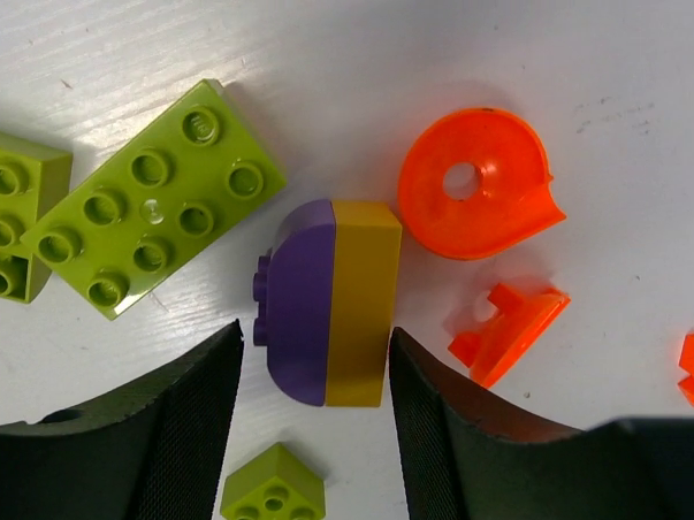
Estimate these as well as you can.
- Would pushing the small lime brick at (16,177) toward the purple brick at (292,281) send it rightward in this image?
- Yes
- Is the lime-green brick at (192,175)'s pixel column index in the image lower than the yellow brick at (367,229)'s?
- Yes
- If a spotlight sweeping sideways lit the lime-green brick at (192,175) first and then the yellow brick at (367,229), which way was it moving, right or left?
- Right
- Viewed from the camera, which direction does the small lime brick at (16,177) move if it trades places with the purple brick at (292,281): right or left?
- Right
